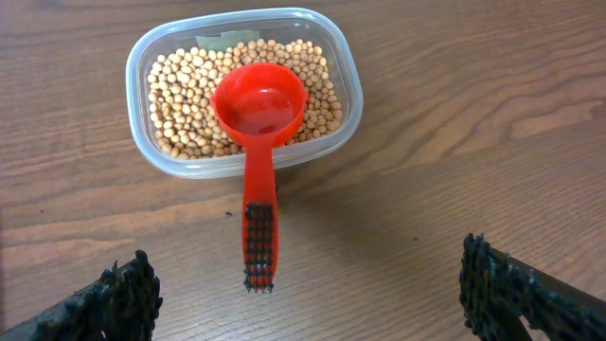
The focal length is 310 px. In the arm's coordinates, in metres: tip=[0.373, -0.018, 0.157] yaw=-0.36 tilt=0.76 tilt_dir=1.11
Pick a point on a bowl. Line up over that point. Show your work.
Bowl: pixel (285, 25)
Where the gripper would land: (279, 275)
Offset right in the picture ≈ -0.005 m
Offset up in the picture ≈ 0.185 m
Picture right, in the arm's axes = (cos(yaw), sin(yaw)) = (cos(-0.36), sin(-0.36)) = (0.936, -0.352)
Picture up, in the arm's axes = (-sin(yaw), cos(yaw)) = (0.352, 0.936)
Move = offset right × picture right + offset up × picture up = -0.005 × (0.936, -0.352) + 0.185 × (0.352, 0.936) = (0.060, 0.175) m
Target = tip + move = (0.373, -0.018) + (0.060, 0.175) = (0.433, 0.157) m
Distance to move = √(0.060² + 0.175²) = 0.185 m
Lined up to begin with (within 0.02 m)? 0.185 ≥ 0.02, so no
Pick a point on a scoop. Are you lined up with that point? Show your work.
Scoop: pixel (259, 98)
Where the gripper would land: (279, 275)
Offset right in the picture ≈ -0.021 m
Offset up in the picture ≈ 0.131 m
Picture right, in the arm's axes = (cos(yaw), sin(yaw)) = (cos(-0.36), sin(-0.36)) = (0.936, -0.352)
Picture up, in the arm's axes = (-sin(yaw), cos(yaw)) = (0.352, 0.936)
Move = offset right × picture right + offset up × picture up = -0.021 × (0.936, -0.352) + 0.131 × (0.352, 0.936) = (0.026, 0.130) m
Target = tip + move = (0.373, -0.018) + (0.026, 0.130) = (0.399, 0.112) m
Distance to move = √(0.026² + 0.130²) = 0.133 m
Lined up (within 0.02 m)? 0.133 ≥ 0.02, so no
